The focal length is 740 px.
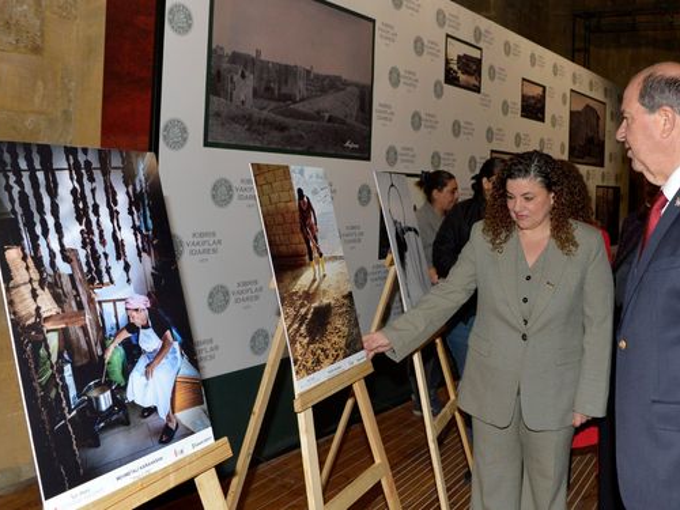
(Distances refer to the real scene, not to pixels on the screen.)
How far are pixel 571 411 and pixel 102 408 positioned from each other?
1633 mm

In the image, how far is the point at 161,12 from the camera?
3390 millimetres

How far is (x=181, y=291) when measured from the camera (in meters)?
2.13

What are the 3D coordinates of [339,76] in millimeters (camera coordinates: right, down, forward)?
(-3, -1110, 4596)

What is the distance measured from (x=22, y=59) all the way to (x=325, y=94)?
5.68 ft

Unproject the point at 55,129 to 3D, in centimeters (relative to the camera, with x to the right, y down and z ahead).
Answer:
(-135, -60, 358)

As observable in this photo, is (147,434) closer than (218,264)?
Yes

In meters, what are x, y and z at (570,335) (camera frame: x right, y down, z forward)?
(0.83, 0.29, 2.60)

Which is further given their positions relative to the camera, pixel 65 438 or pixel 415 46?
pixel 415 46

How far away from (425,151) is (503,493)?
3.26 m

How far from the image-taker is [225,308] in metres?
3.84

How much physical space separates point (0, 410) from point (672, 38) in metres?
15.0

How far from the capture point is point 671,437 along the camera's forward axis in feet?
5.43

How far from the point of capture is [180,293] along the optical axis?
2121mm

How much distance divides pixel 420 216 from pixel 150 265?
9.61ft

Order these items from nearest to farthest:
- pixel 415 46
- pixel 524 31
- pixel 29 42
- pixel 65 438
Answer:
pixel 65 438 < pixel 29 42 < pixel 415 46 < pixel 524 31

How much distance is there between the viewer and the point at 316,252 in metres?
2.81

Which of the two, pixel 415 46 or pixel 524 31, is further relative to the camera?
pixel 524 31

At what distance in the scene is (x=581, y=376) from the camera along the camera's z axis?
2572 millimetres

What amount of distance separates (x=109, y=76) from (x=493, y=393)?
231cm

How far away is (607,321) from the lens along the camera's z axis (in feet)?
8.35

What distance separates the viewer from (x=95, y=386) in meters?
1.76

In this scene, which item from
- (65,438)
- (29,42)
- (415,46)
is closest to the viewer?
(65,438)
